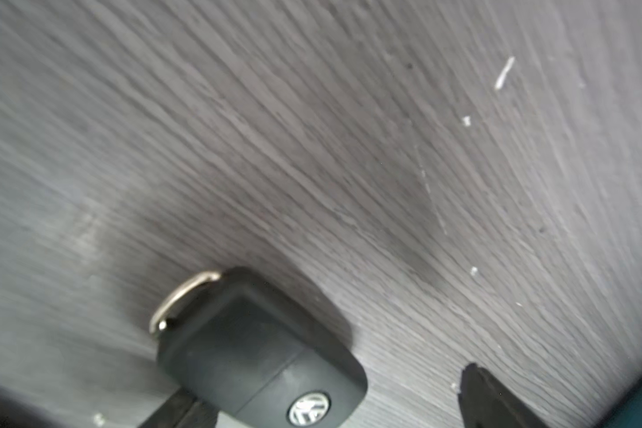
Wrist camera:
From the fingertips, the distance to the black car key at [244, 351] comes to 35 mm.
